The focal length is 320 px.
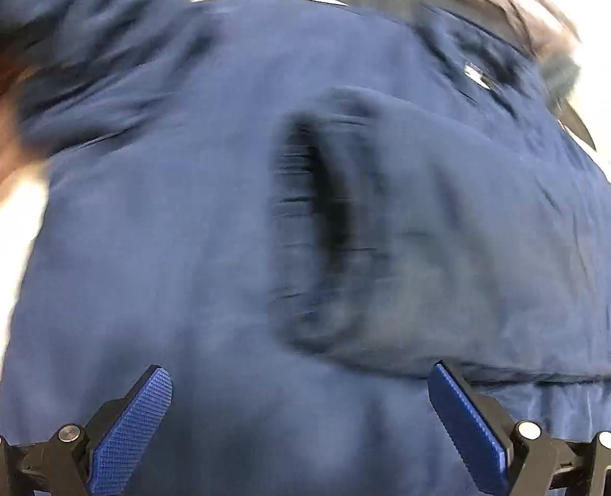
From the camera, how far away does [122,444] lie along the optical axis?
2.59 inches

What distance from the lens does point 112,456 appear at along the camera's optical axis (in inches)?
2.31

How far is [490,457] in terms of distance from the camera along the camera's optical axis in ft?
0.189

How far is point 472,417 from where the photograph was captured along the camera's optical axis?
0.233 feet

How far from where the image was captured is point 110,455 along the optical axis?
5.8 centimetres

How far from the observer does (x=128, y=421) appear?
2.83 inches

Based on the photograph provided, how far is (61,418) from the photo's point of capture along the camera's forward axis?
116 millimetres

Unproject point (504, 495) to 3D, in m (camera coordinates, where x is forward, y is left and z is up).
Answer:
(0.043, -0.043, -0.051)

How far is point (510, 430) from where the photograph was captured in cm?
6.2

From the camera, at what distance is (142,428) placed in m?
0.080
